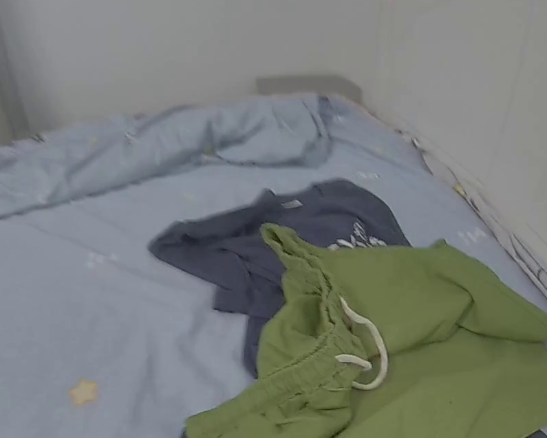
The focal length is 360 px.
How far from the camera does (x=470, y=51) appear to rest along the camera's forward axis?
2.212ft

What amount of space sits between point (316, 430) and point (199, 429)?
0.100 metres

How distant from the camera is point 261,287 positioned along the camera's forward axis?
17.49 inches

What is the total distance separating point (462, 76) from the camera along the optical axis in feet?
2.334

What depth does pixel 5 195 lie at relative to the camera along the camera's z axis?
666 millimetres

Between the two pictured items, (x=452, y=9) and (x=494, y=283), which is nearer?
(x=494, y=283)

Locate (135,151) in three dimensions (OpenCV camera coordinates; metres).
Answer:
(-0.293, -0.153, 0.746)

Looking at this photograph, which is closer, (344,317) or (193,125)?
(344,317)

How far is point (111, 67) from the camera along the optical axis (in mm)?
1464

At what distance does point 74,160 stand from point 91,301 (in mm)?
429

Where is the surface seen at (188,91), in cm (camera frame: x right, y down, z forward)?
(-36.7, -58.1, 158.1)

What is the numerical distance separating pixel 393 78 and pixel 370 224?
0.651 m

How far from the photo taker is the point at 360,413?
0.288 metres

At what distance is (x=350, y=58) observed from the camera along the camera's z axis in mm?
1616

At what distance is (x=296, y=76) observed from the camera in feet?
5.331

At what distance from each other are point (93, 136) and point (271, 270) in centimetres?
63.2

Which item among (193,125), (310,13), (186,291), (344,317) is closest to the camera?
(344,317)

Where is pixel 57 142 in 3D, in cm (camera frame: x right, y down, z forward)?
(-54.3, -21.7, 82.5)

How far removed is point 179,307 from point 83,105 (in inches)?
58.33

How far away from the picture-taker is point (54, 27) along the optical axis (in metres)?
1.317

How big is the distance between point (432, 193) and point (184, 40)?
1.249 meters

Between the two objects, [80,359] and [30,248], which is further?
[30,248]

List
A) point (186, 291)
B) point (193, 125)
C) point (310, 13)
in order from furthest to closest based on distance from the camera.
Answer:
point (310, 13)
point (193, 125)
point (186, 291)
